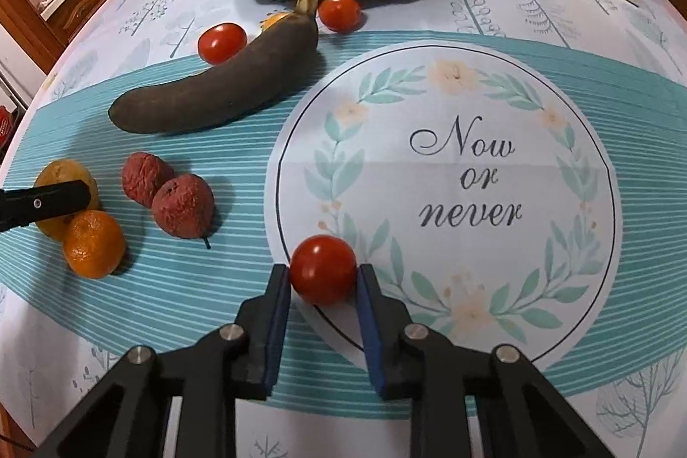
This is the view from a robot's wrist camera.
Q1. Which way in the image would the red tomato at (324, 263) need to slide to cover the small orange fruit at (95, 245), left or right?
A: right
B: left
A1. B

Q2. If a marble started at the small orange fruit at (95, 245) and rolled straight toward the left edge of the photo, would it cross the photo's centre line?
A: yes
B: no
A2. B

